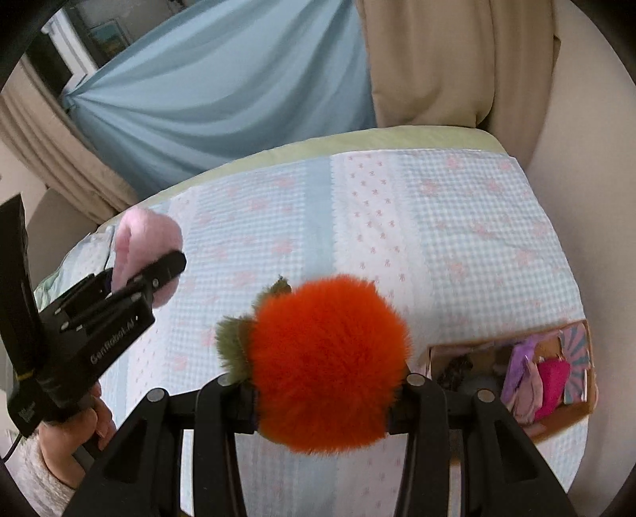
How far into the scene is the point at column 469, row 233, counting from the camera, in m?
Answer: Roughly 0.449 m.
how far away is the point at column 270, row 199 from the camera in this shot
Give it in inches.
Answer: It's about 24.4 in away.
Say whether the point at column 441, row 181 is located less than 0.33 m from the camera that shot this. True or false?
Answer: false
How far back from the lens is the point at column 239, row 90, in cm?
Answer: Its depth is about 68.9 cm.
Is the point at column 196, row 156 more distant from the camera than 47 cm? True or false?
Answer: true
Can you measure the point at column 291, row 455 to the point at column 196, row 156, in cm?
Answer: 112.9 cm
